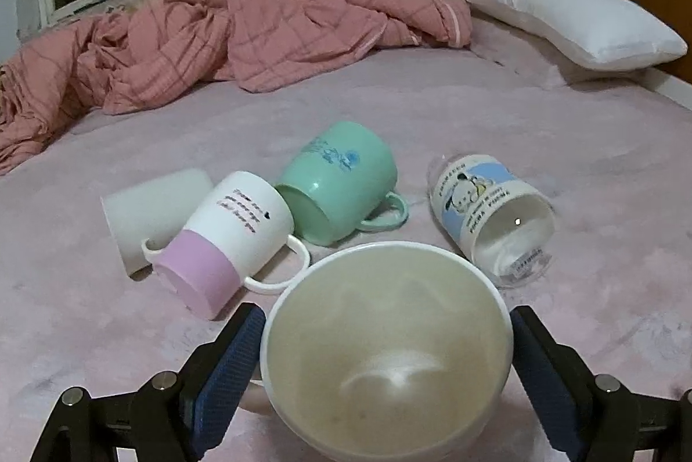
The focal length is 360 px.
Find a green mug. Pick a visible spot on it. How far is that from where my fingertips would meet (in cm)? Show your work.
Where the fingertips would meet: pixel (384, 304), depth ≈ 13.1 cm
Green mug: pixel (343, 174), depth ≈ 29.5 cm
Ahead = object depth − fingertip depth = 29.5 − 13.1 = 16.4 cm
Right of the fingertips ≈ -3.4 cm
Down from the fingertips ≈ -6.6 cm
Distance = √(ahead² + right² + down²) = √(16.4² + (-3.4)² + (-6.6)²) = 18.0 cm
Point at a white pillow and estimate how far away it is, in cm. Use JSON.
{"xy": [605, 32], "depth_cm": 59.8}
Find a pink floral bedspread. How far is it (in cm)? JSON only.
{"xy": [669, 271], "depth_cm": 26.1}
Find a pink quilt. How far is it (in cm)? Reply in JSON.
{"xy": [266, 37], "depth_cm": 81.3}
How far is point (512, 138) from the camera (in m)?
0.498
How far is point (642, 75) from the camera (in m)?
0.813
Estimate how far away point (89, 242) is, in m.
0.316
